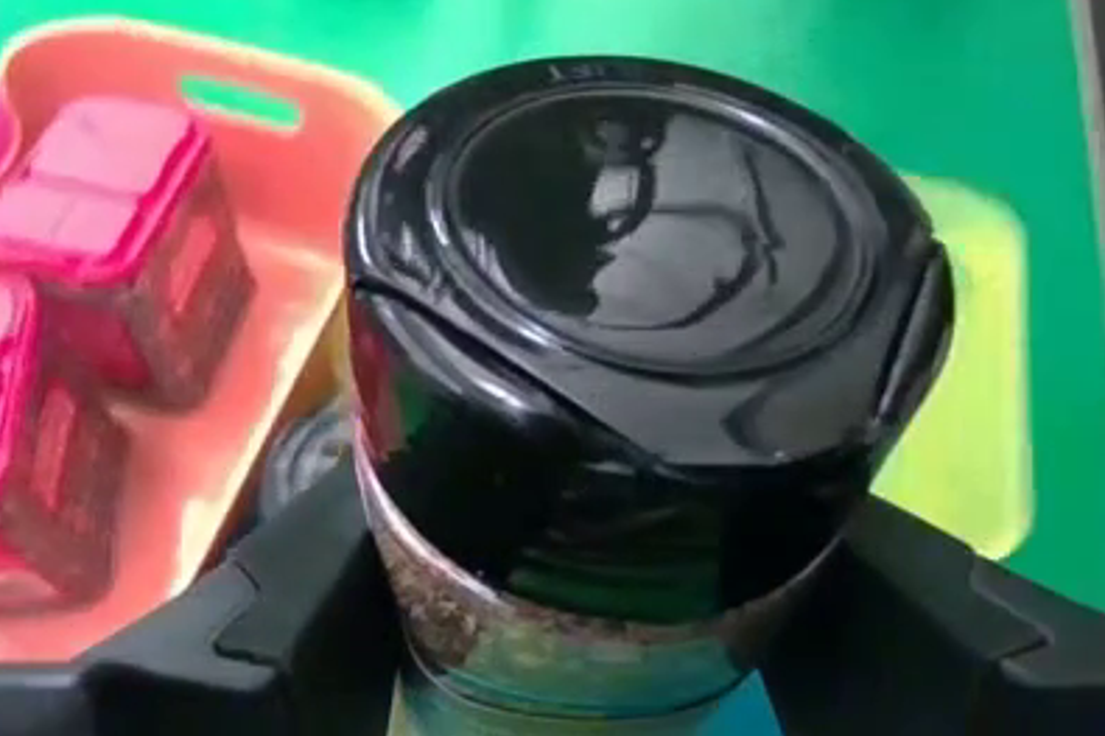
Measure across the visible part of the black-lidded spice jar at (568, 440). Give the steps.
Real size: about 3.9 cm
Opposite edges: (356, 444), (896, 435)
Size in the image = sqrt((896 - 356)^2 + (444 - 435)^2) = 540 px
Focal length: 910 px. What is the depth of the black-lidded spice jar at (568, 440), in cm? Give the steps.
Depth = focal length * real size / size in the image = 910 * 3.9 / 540 = 6.6 cm
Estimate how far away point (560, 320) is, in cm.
6.1
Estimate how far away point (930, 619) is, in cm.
6.4
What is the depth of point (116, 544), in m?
0.28
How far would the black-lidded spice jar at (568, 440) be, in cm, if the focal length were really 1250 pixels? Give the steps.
Depth = focal length * real size / size in the image = 1250 * 3.9 / 540 = 9.0 cm
